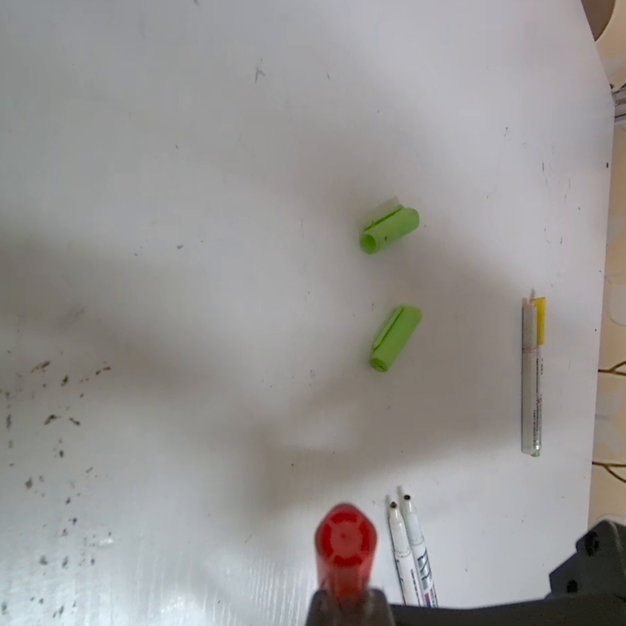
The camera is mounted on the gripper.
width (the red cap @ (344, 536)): 1.2 centimeters
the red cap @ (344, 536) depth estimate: 9.5 centimeters
